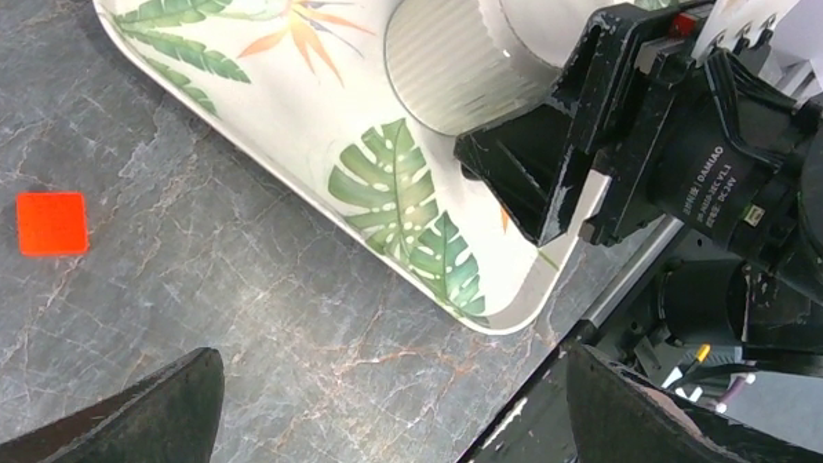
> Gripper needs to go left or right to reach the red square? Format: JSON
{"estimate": "left"}
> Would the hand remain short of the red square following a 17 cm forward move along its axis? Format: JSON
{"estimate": false}
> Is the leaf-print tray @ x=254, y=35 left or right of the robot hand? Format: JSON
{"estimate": "left"}
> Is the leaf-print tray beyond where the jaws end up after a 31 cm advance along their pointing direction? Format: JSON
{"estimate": false}
